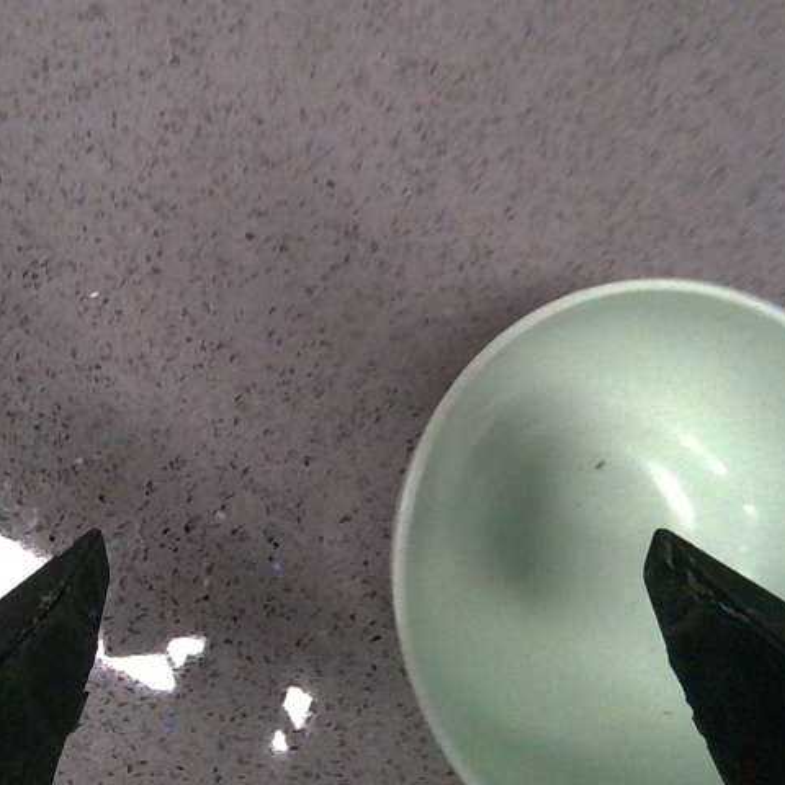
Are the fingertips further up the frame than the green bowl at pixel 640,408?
No.
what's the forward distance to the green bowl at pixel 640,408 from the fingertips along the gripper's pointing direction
8.1 cm in the pointing direction.
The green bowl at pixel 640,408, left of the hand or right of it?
Right, that's it.
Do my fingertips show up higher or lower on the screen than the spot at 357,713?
The fingertips are higher in the image.
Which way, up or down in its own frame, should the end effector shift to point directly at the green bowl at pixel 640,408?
Move down.
